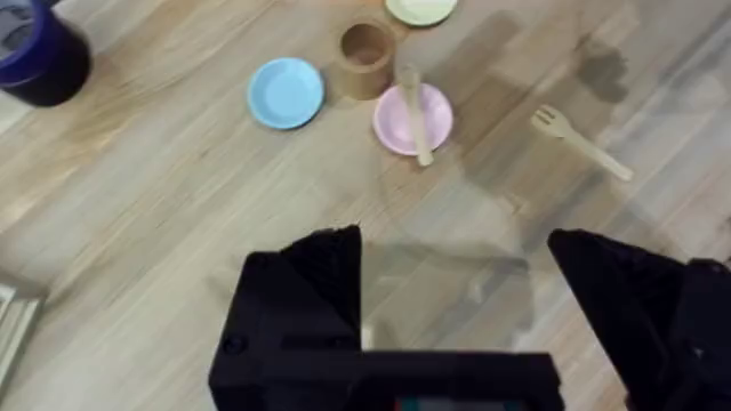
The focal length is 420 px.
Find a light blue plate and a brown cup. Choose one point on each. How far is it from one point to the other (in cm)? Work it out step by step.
Light blue plate: at (286, 86), depth ≈ 44.3 cm
Brown cup: at (367, 43), depth ≈ 41.7 cm
Offset in the image plane ≈ 9.3 cm
Depth offset = 44.3 − 41.7 = 2.6 cm
Total distance = √(offset in the image plane² + depth offset²) = √(9.3² + 2.6²) = 9.7 cm
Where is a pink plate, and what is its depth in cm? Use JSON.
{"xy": [392, 113], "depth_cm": 43.2}
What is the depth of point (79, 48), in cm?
44.6
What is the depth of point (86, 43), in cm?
46.8
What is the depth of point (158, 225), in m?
0.424
